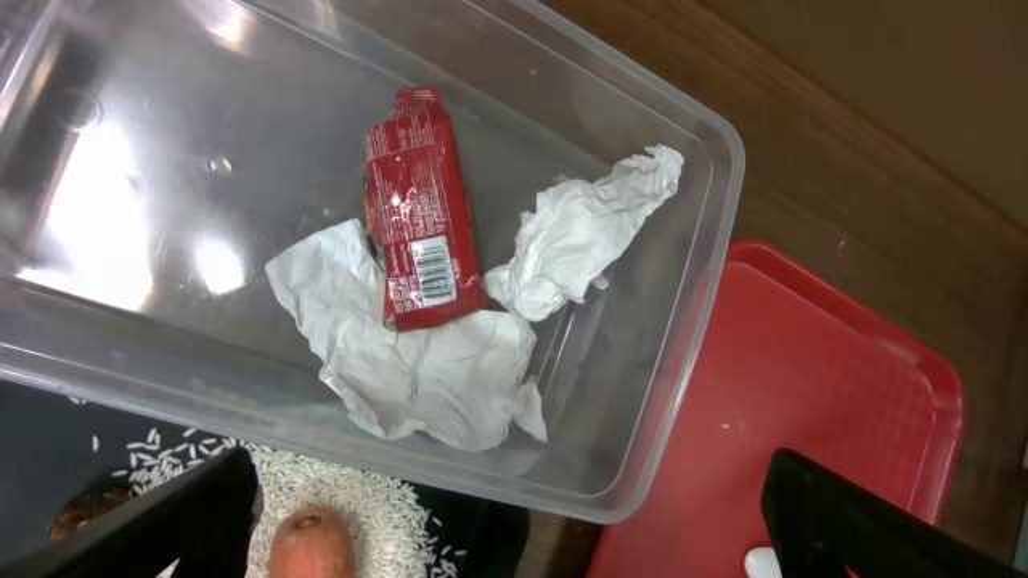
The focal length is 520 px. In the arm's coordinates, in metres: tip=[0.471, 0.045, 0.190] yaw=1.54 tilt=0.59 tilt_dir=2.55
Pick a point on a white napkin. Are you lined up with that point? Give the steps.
White napkin: pixel (429, 379)
Going straight down, the gripper lands at: (395, 372)
Offset right in the picture ≈ 0.018 m
Offset up in the picture ≈ -0.004 m
Picture right, in the arm's axes = (cos(yaw), sin(yaw)) = (cos(1.54), sin(1.54)) = (0.031, 1.000)
Picture up, in the arm's axes = (-sin(yaw), cos(yaw)) = (-1.000, 0.031)
Move = offset right × picture right + offset up × picture up = 0.018 × (0.031, 1.000) + (-0.004) × (-1.000, 0.031) = (0.005, 0.018) m
New position = tip + move = (0.471, 0.045) + (0.005, 0.018) = (0.476, 0.063) m
Distance to move = √(0.005² + 0.018²) = 0.019 m
Lined up (within 0.02 m)? 0.019 < 0.02, so yes
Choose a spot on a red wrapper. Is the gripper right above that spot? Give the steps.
Red wrapper: pixel (415, 199)
Going straight down, the gripper lands at: (395, 372)
Offset right in the picture ≈ 0.006 m
Offset up in the picture ≈ 0.082 m
Picture right, in the arm's axes = (cos(yaw), sin(yaw)) = (cos(1.54), sin(1.54)) = (0.031, 1.000)
Picture up, in the arm's axes = (-sin(yaw), cos(yaw)) = (-1.000, 0.031)
Move = offset right × picture right + offset up × picture up = 0.006 × (0.031, 1.000) + 0.082 × (-1.000, 0.031) = (-0.082, 0.009) m
New position = tip + move = (0.471, 0.045) + (-0.082, 0.009) = (0.389, 0.054) m
Distance to move = √((-0.082)² + 0.009²) = 0.082 m
Lined up (within 0.02 m)? 0.082 ≥ 0.02, so no
